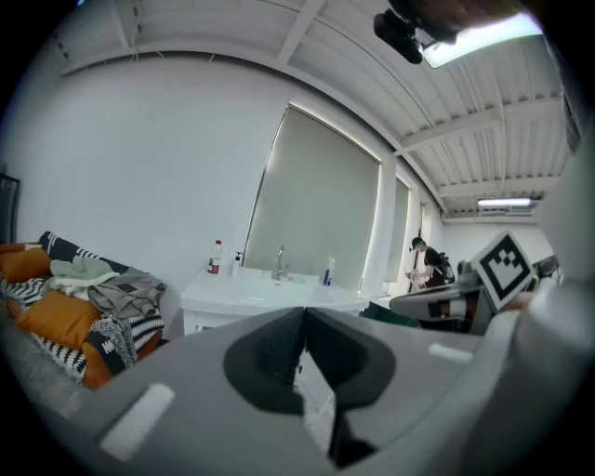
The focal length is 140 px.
Q: Checking: how far is point (404, 185) from my camera right now? Tell me briefly.
A: About 7 ft.
Q: Checking: how far is point (415, 218) from my camera right now? Tell me briefly.
A: About 7 ft.
Q: Checking: how far is point (410, 166) from my camera right now? Tell me briefly.
A: About 6 ft.
Q: Checking: how far is point (351, 115) from my camera right now? Tell me briefly.
A: About 4 ft.
Q: Checking: how far is point (262, 184) from my camera right now? Tell me briefly.
A: About 4 ft.
Q: Checking: how far is point (283, 235) from my camera right now? Tell me briefly.
A: About 4 ft.
Q: Estimate the camera's range to point (329, 275). Tell me briefly.
A: Maybe 4 ft.
Q: Not the pixel distance, the real one: how far is point (262, 184) from point (329, 275)? Tell me briefly.
A: approx 3 ft
